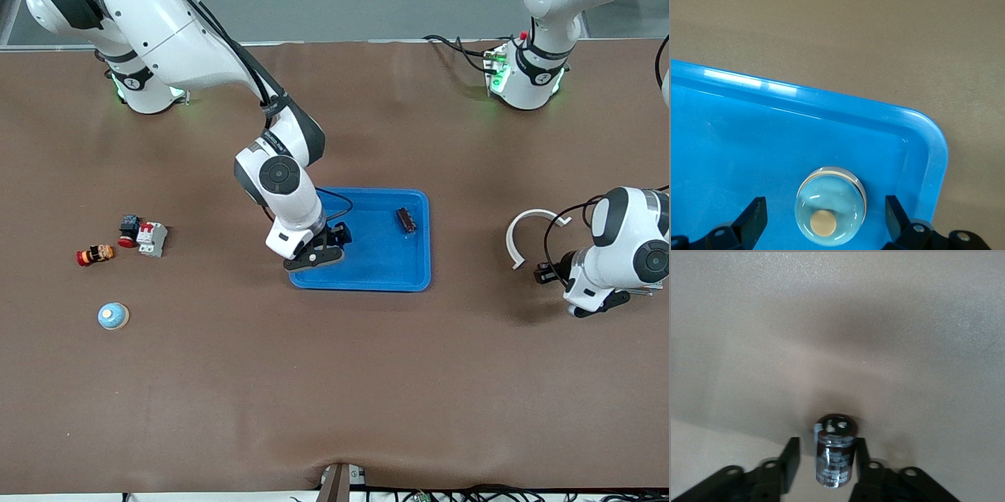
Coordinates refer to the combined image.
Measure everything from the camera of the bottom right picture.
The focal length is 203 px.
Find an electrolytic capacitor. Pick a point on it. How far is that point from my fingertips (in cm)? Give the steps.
Where the fingertips would meet: pixel (827, 455), depth ≈ 16.4 cm
Electrolytic capacitor: pixel (835, 452), depth ≈ 13.4 cm
Ahead = object depth - fingertip depth = 13.4 - 16.4 = -3.0 cm
Right of the fingertips ≈ 0.8 cm
Down from the fingertips ≈ -1.3 cm
Total distance = √(ahead² + right² + down²) = √((-3.0)² + 0.8² + (-1.3)²) = 3.4 cm
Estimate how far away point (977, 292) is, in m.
0.116
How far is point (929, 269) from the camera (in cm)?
11.3
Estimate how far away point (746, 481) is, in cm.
10.9
